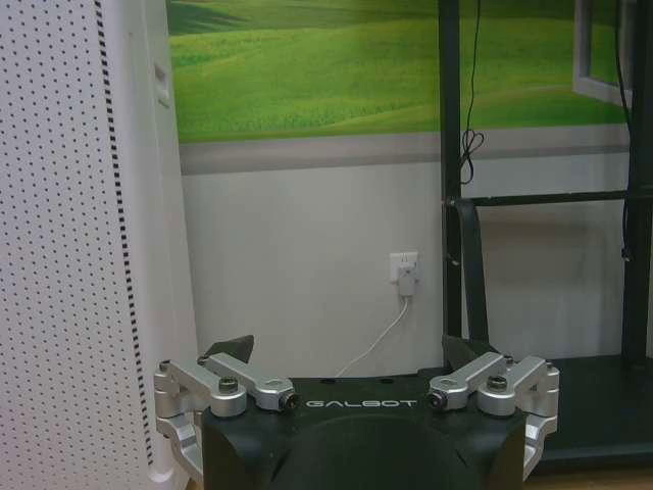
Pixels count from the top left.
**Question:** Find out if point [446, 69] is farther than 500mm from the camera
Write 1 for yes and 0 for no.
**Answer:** 1

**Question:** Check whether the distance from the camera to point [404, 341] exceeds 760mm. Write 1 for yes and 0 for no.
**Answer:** 1

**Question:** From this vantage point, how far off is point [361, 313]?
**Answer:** About 1194mm.

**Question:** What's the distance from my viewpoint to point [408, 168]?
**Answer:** About 1149mm.

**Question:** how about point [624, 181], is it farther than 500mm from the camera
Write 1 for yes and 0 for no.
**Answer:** 1

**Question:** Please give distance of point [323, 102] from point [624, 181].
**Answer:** About 936mm.

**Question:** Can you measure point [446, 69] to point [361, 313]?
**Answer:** About 698mm.

